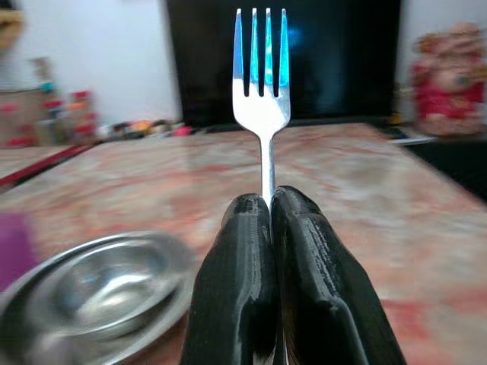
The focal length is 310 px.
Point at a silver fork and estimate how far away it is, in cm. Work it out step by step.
Pixel: (264, 115)
Endpoints: (233, 109), (290, 109)
Size in pixels = 290 - 233 = 57 px
Physical size ≈ 2.3 cm
Depth = focal length * physical size / size in pixels = 310 * 2.3 / 57 = 12.5 cm
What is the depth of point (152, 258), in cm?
31.2
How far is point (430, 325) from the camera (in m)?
0.251
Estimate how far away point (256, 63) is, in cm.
12.9
